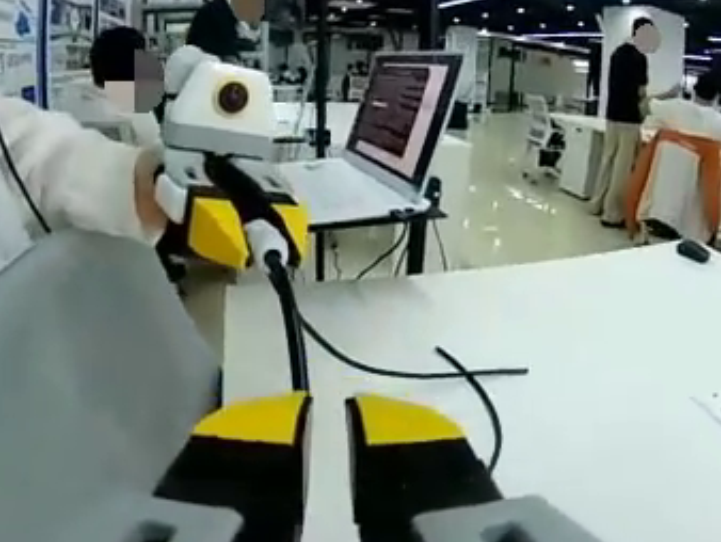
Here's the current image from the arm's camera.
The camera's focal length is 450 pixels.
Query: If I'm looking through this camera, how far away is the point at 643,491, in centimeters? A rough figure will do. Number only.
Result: 35
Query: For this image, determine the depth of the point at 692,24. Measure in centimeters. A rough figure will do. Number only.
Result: 423
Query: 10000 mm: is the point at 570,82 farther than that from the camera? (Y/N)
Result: N.
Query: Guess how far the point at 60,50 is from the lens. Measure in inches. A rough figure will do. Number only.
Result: 83
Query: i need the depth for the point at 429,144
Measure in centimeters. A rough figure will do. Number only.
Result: 66
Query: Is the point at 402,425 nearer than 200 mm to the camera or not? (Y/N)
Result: Y.
